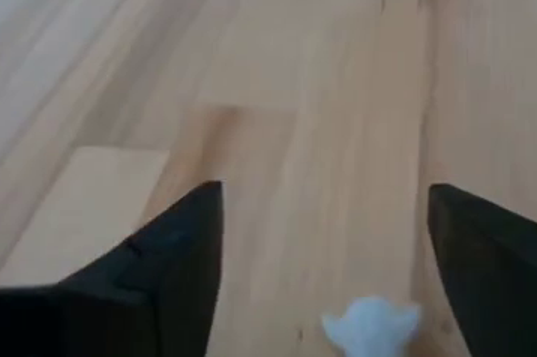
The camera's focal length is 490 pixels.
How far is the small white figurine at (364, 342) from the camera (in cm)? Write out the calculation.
Actual size ≈ 2.1 cm
Edge pixels: (332, 342), (410, 342)
Size in the image = 410 − 332 = 78 px
Depth = focal length × actual size / size in the image = 490 × 2.1 / 78 = 13.2 cm
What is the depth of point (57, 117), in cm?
20.8
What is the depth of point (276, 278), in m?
0.15
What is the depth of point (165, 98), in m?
0.21
